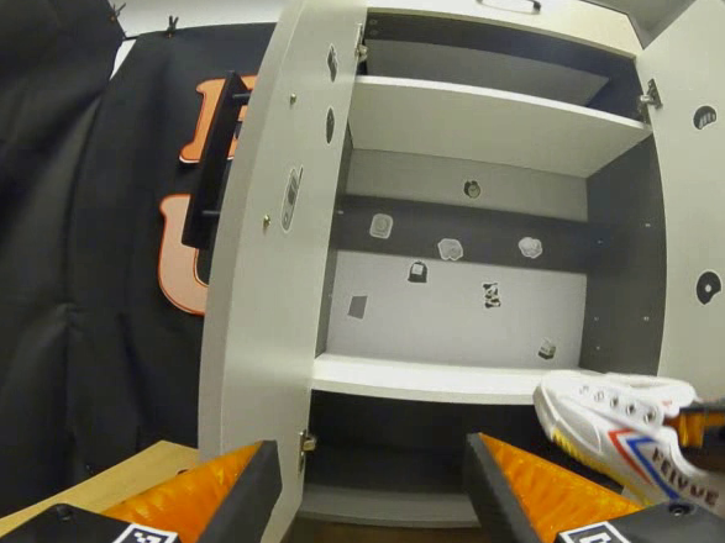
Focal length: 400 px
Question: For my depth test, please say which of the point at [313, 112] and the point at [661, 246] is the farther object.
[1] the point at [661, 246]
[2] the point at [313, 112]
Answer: [1] the point at [661, 246]

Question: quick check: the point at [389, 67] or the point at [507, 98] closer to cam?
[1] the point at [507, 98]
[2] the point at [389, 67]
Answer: [1] the point at [507, 98]

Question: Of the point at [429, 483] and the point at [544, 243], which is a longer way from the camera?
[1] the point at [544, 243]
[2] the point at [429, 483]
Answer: [1] the point at [544, 243]

